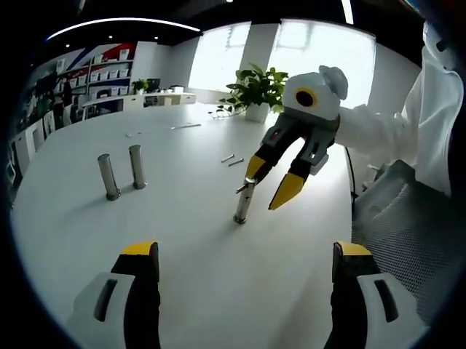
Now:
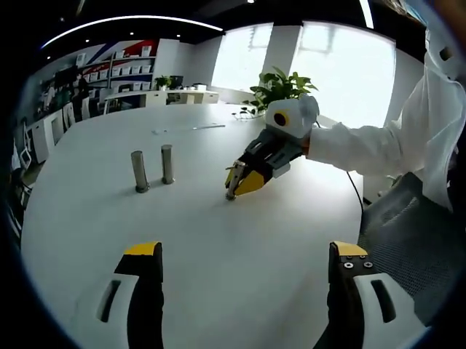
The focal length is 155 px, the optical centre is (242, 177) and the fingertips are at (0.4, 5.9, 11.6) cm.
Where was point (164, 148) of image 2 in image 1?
[132, 150]
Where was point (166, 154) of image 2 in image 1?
[135, 156]
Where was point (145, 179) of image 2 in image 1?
[114, 185]
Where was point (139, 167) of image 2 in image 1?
[106, 172]
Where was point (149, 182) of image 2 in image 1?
[120, 189]
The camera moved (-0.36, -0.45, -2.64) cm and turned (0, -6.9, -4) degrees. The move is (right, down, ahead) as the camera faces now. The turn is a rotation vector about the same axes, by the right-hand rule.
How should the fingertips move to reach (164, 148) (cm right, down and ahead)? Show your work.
Same point in image 1: (132, 150)
Lens distortion: too large to triangulate
Depth by eye ≈ 21.3 cm
Right of the camera ≈ -12.1 cm
Down from the camera ≈ -4.5 cm
From the fingertips = (right, down, depth) - fingertips = (-12.1, -4.5, 21.3) - (0.4, 5.9, 11.6) = (-12.5, -10.4, 9.7) cm
Would closing now pinch that exact spot? no
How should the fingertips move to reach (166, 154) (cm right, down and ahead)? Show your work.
Same point in image 1: (135, 156)
Lens distortion: too large to triangulate
Depth by eye ≈ 21.8 cm
Right of the camera ≈ -11.9 cm
Down from the camera ≈ -3.6 cm
From the fingertips = (right, down, depth) - fingertips = (-11.9, -3.6, 21.8) - (0.4, 5.9, 11.6) = (-12.3, -9.5, 10.2) cm
Would closing now pinch that exact spot? no
